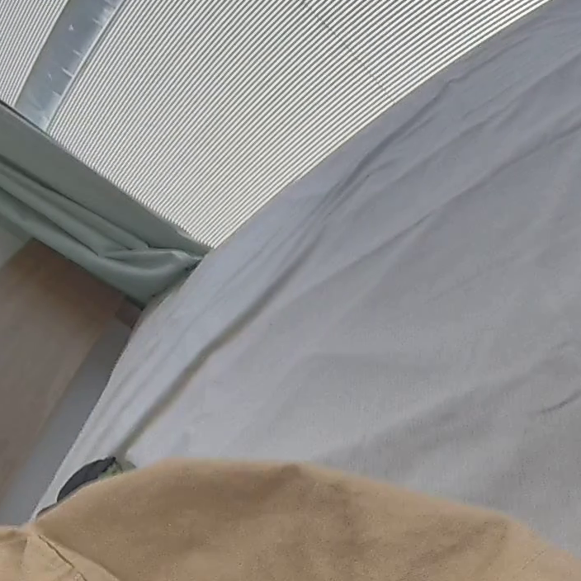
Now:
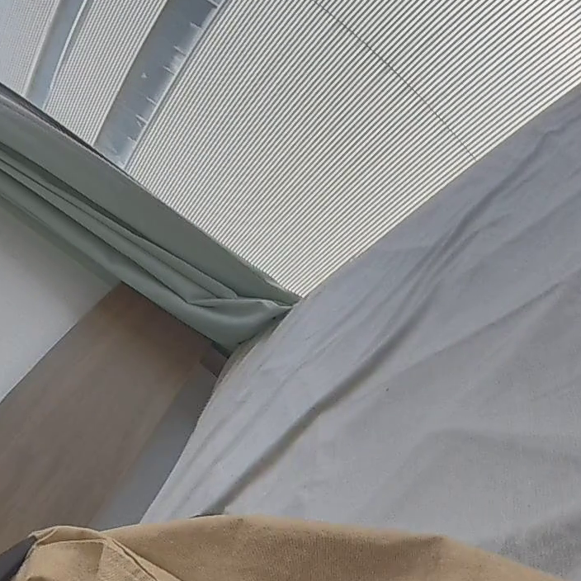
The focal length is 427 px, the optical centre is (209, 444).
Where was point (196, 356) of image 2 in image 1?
[111, 311]
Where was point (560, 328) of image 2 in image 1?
[425, 254]
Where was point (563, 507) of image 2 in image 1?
[407, 413]
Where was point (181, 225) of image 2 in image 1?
[90, 178]
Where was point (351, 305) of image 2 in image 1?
[252, 251]
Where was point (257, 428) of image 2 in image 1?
[160, 373]
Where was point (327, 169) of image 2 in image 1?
[236, 120]
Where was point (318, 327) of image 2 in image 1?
[222, 274]
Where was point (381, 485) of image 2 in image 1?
[256, 411]
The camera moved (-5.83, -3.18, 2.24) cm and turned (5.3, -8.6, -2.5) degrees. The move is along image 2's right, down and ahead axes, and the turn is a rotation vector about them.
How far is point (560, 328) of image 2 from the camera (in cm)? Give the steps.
In image 1: (425, 254)
Lens distortion: too large to triangulate
Depth: about 31.7 cm
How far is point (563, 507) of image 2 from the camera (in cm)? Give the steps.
In image 1: (407, 413)
Lens distortion: too large to triangulate
Depth: about 23.2 cm
